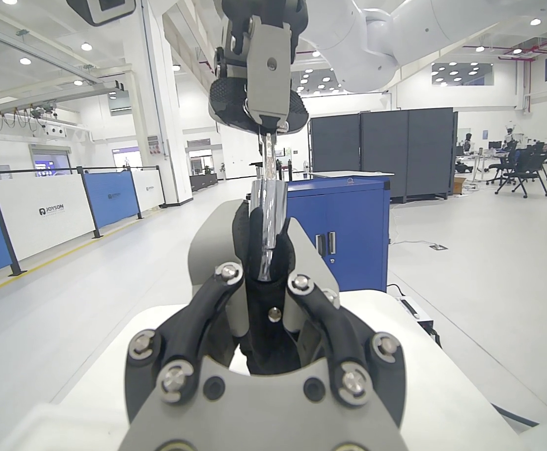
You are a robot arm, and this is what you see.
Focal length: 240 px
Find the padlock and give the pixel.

no padlock visible

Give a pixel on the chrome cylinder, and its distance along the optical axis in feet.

(267, 216), 0.4 feet

